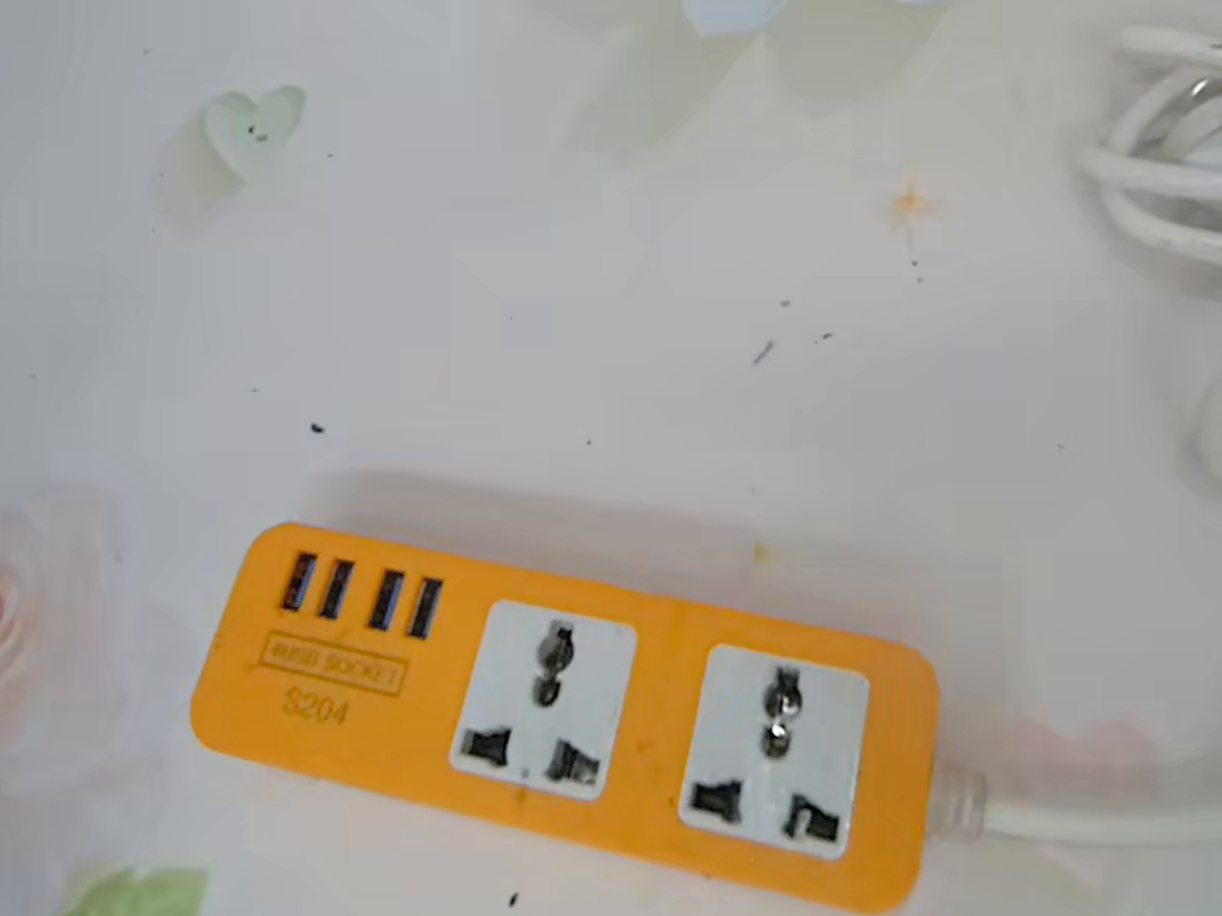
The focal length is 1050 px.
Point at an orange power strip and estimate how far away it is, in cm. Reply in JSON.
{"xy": [705, 739], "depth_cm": 21.6}
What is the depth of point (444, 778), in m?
0.220
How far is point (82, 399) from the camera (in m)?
0.304
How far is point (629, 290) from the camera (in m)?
0.297
